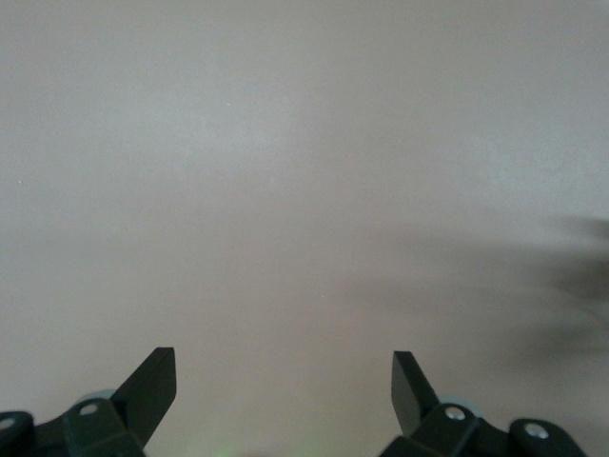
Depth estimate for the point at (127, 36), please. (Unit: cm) 58.1 cm
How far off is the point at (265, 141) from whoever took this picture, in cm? 59.0 cm
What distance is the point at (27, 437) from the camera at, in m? 0.097 m
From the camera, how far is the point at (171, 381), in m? 0.149 m
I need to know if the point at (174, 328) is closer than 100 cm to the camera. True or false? True
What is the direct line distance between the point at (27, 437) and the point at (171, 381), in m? 0.056 m
